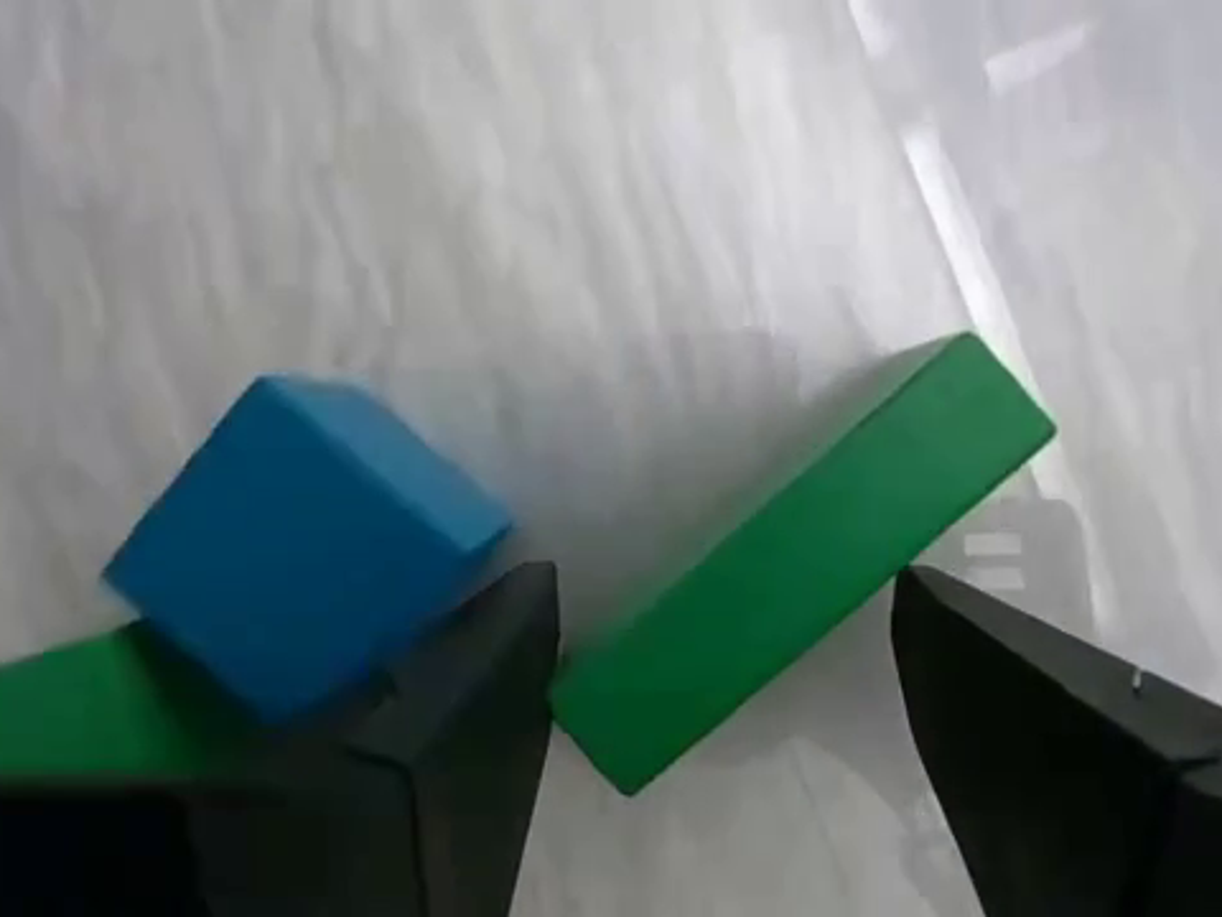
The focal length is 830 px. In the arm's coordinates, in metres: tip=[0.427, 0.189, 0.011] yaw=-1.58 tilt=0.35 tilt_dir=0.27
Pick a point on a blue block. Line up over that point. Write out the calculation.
Blue block: at (299, 533)
Spot straight below the gripper: (734, 602)
Offset right in the picture ≈ -0.047 m
Offset up in the picture ≈ 0.011 m
Picture right, in the arm's axes = (cos(yaw), sin(yaw)) = (cos(-1.58), sin(-1.58)) = (-0.009, -1.000)
Picture up, in the arm's axes = (-sin(yaw), cos(yaw)) = (1.000, -0.009)
Move = offset right × picture right + offset up × picture up = -0.047 × (-0.009, -1.000) + 0.011 × (1.000, -0.009) = (0.011, 0.047) m
New position = tip + move = (0.427, 0.189) + (0.011, 0.047) = (0.438, 0.236) m
Distance to move = √(0.011² + 0.047²) = 0.048 m
Lined up before moving (within 0.02 m)? 0.048 ≥ 0.02, so no
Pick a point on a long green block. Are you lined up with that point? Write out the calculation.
Long green block: at (808, 551)
Spot straight below the gripper: (734, 602)
Offset right in the picture ≈ 0.008 m
Offset up in the picture ≈ 0.009 m
Picture right, in the arm's axes = (cos(yaw), sin(yaw)) = (cos(-1.58), sin(-1.58)) = (-0.009, -1.000)
Picture up, in the arm's axes = (-sin(yaw), cos(yaw)) = (1.000, -0.009)
Move = offset right × picture right + offset up × picture up = 0.008 × (-0.009, -1.000) + 0.009 × (1.000, -0.009) = (0.009, -0.008) m
New position = tip + move = (0.427, 0.189) + (0.009, -0.008) = (0.436, 0.181) m
Distance to move = √(0.009² + (-0.008)²) = 0.012 m
Lined up (within 0.02 m)? 0.012 < 0.02, so yes
